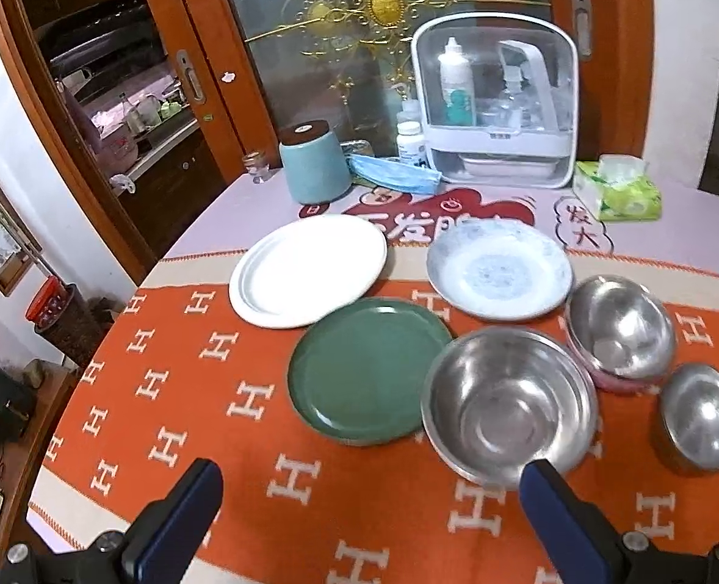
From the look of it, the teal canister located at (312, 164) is 0.613 metres from the camera.
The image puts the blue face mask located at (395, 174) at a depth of 0.628 metres.
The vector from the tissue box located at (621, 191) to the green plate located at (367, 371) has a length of 0.467 metres.
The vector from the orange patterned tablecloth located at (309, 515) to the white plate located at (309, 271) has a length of 0.330 metres.
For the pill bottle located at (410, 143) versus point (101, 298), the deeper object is point (101, 298).
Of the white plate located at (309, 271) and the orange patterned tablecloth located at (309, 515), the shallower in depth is the orange patterned tablecloth.
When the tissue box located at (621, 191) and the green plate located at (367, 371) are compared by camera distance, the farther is the tissue box.
